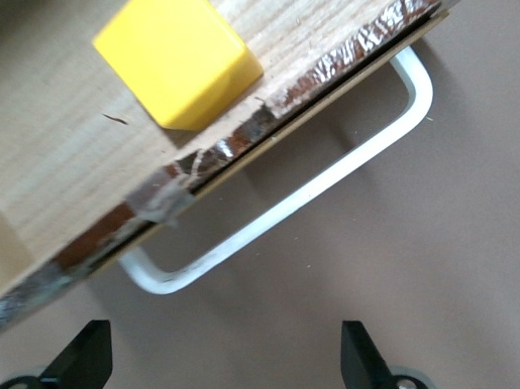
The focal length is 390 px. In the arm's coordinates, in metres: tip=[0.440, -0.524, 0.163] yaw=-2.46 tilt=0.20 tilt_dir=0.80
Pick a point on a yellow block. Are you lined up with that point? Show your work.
Yellow block: at (170, 45)
Going straight down, the gripper lands at: (280, 237)
Error right in the image ≈ -0.023 m
Error up in the image ≈ 0.121 m
Image right, in the arm's axes = (cos(yaw), sin(yaw)) = (cos(-2.46), sin(-2.46)) = (-0.777, -0.630)
Image up, in the arm's axes = (-sin(yaw), cos(yaw)) = (0.630, -0.777)
Move = error right * image right + error up * image up = -0.023 * (-0.777, -0.630) + 0.121 * (0.630, -0.777) = (0.094, -0.080) m
New position = tip + move = (0.440, -0.524) + (0.094, -0.080) = (0.534, -0.604) m
Length of the move = sqrt(0.094^2 + (-0.080)^2) = 0.123 m
Lined up (within 0.02 m)? 0.123 >= 0.02, so no
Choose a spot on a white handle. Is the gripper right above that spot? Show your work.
White handle: at (159, 282)
Going straight down, the gripper lands at: (280, 237)
Error right in the image ≈ -0.042 m
Error up in the image ≈ 0.012 m (measured in the arm's xy plane; from this camera angle, the point appears below the landing spot)
Image right, in the arm's axes = (cos(yaw), sin(yaw)) = (cos(-2.46), sin(-2.46)) = (-0.777, -0.630)
Image up, in the arm's axes = (-sin(yaw), cos(yaw)) = (0.630, -0.777)
Move = error right * image right + error up * image up = -0.042 * (-0.777, -0.630) + 0.012 * (0.630, -0.777) = (0.040, 0.017) m
New position = tip + move = (0.440, -0.524) + (0.040, 0.017) = (0.480, -0.507) m
Length of the move = sqrt(0.040^2 + 0.017^2) = 0.043 m
Lined up (within 0.02 m)? 0.043 >= 0.02, so no
